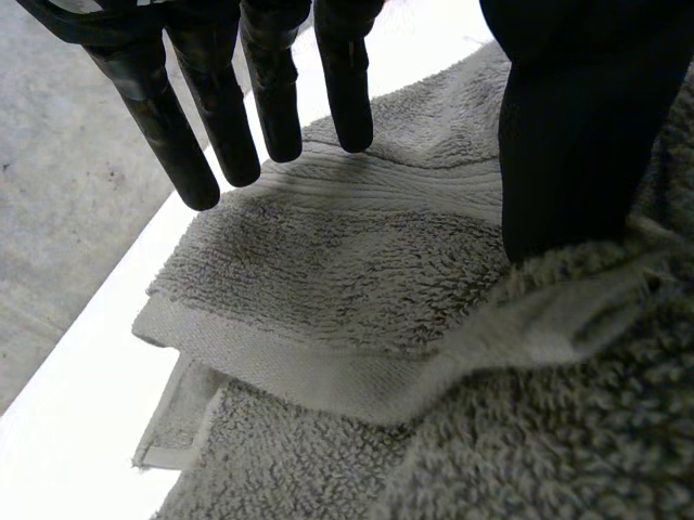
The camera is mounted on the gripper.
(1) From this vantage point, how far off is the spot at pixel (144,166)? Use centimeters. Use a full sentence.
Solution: Looking through the camera, the spot at pixel (144,166) is about 62.6 centimeters away.
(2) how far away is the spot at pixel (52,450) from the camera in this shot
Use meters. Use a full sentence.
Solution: The distance from the camera to the spot at pixel (52,450) is 0.309 meters.
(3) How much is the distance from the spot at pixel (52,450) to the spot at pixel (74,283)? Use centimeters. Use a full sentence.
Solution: The direct distance between the spot at pixel (52,450) and the spot at pixel (74,283) works out to 29.7 centimeters.
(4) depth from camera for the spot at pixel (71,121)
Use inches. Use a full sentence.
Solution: In camera coordinates, the spot at pixel (71,121) has a depth of 22.1 inches.
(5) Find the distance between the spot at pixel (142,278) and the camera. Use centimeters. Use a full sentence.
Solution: Seen from the camera, the spot at pixel (142,278) lies at a depth of 43.6 centimeters.
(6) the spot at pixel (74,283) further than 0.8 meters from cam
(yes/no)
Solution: no
